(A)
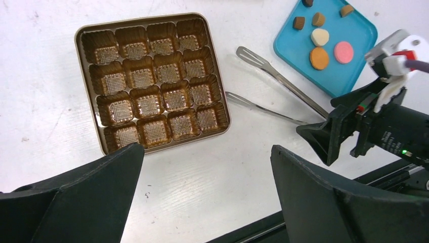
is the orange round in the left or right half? Right
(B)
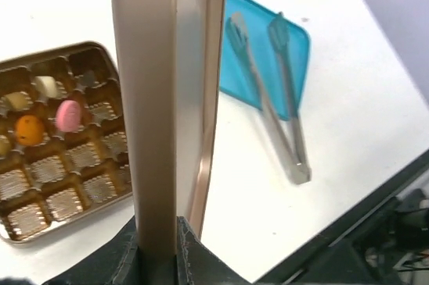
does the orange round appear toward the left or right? Left
